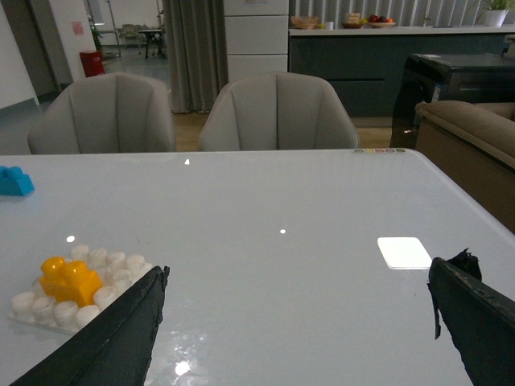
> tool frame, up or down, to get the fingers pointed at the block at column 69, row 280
For pointing at the block at column 69, row 280, the required vertical shift in the gripper's own frame is down.
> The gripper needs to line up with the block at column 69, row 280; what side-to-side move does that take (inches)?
The left-right offset of the block at column 69, row 280 with respect to the end effector is 9.0 inches to the left.
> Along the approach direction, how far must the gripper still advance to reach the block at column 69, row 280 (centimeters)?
The approach-axis offset between the TCP and the block at column 69, row 280 is 19.5 centimeters.
